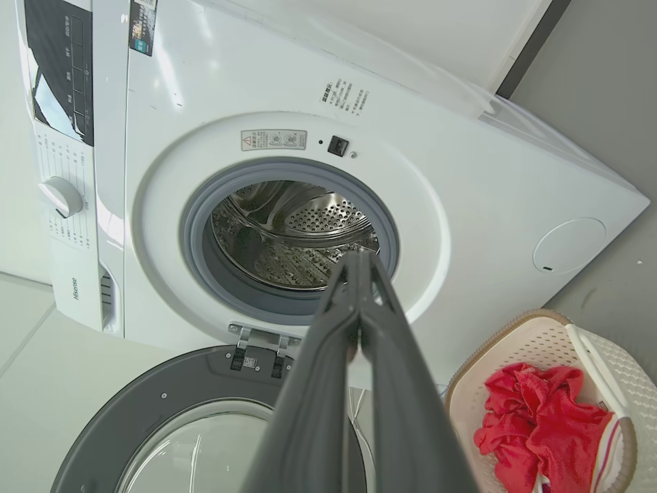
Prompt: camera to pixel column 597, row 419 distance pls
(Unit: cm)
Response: 44.5 centimeters

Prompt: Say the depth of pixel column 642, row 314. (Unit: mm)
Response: 457 millimeters

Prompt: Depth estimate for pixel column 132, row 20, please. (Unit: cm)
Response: 34.4 centimeters

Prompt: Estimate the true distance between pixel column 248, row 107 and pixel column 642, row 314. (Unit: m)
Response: 0.616 meters

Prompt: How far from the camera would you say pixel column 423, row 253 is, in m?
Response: 0.541 meters

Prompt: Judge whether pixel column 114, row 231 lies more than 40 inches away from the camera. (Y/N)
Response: N

